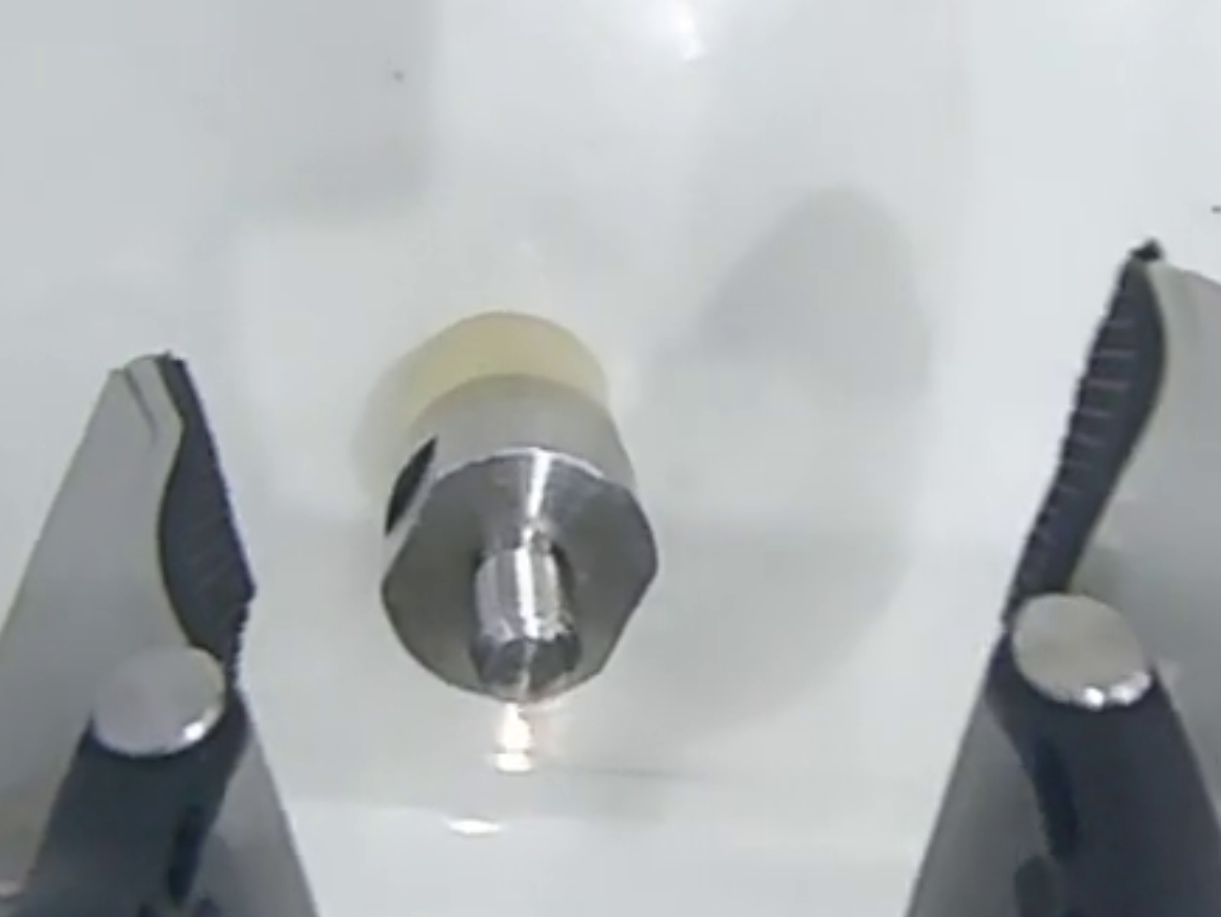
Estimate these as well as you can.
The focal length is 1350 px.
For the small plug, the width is 2.3 centimeters.
